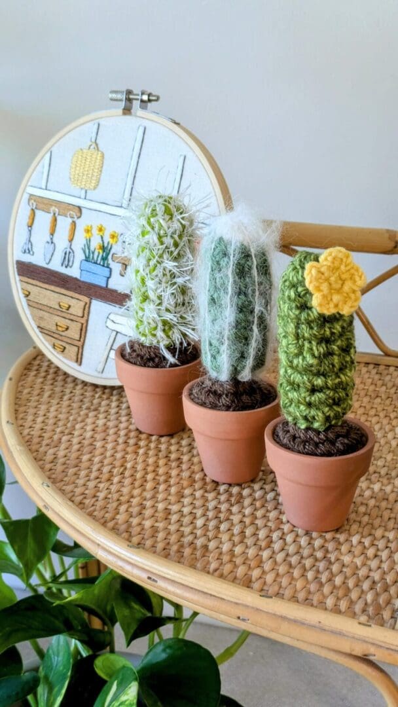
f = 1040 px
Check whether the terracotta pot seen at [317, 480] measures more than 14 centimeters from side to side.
no

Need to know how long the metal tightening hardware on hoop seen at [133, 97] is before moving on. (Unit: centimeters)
3.6 centimeters

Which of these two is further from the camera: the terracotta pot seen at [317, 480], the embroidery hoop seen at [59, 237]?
the embroidery hoop

